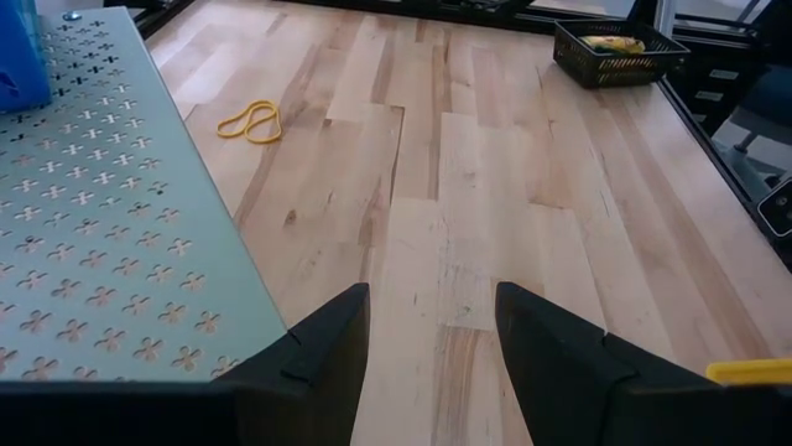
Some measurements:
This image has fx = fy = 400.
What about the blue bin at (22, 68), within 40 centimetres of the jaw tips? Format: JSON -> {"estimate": true}
